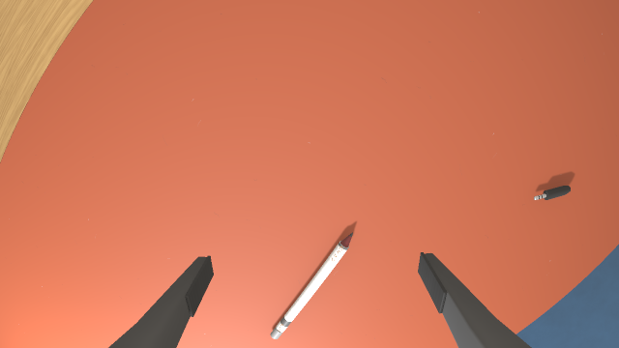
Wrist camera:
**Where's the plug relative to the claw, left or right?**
right

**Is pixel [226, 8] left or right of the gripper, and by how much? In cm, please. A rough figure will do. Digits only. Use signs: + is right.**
-6

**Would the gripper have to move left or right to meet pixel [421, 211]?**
right

